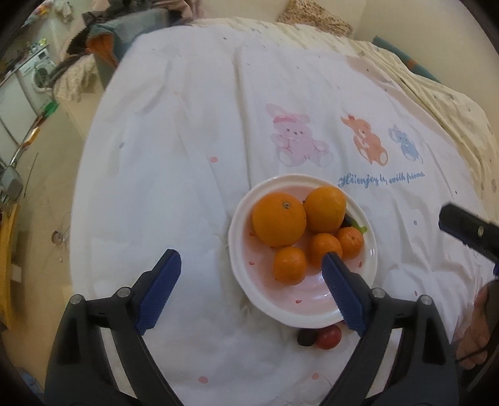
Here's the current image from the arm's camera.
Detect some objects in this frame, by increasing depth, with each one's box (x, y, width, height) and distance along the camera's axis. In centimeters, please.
1. red tomato: [315, 324, 27, 26]; 15.9 cm
2. black oval fruit: [297, 329, 20, 18]; 16.5 cm
3. orange fruit: [272, 246, 35, 39]; 18.3 cm
4. white plate: [228, 174, 149, 154]; 19.2 cm
5. orange fruit: [252, 192, 55, 55]; 19.2 cm
6. orange fruit: [308, 233, 35, 36]; 20.1 cm
7. orange fruit: [335, 227, 29, 33]; 20.8 cm
8. orange fruit: [303, 186, 43, 47]; 21.0 cm

